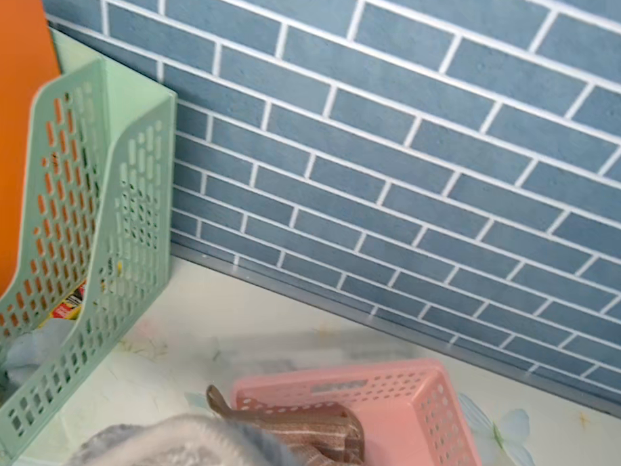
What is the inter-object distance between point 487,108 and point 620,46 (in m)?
0.108

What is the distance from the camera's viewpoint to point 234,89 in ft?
1.606

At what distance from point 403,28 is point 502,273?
1.008 ft

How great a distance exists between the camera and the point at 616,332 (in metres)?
0.601

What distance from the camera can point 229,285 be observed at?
64.3cm

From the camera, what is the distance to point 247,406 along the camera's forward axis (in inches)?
19.13

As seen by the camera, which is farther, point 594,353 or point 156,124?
point 594,353

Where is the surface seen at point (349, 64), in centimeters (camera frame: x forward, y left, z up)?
(45.0, -3.7, 15.3)

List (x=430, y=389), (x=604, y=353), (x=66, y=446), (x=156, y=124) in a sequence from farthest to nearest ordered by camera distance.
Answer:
(x=604, y=353)
(x=430, y=389)
(x=66, y=446)
(x=156, y=124)

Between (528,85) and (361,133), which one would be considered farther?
(361,133)

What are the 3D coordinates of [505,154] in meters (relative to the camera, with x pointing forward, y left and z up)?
(0.479, -0.196, 0.074)

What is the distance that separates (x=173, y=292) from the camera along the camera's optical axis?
1.987ft

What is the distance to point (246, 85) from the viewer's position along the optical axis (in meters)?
0.484

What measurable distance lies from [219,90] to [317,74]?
0.111 m

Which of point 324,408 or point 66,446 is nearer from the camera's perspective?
point 66,446

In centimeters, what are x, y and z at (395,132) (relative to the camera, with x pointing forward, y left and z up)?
(48.7, -8.7, 9.8)

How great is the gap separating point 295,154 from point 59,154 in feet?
0.811

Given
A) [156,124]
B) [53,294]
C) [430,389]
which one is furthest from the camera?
[430,389]

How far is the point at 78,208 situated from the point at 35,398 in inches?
7.10

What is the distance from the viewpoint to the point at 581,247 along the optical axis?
0.532 m

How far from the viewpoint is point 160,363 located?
537mm

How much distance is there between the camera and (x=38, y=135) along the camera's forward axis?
1.255ft

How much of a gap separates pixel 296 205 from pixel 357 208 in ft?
0.250
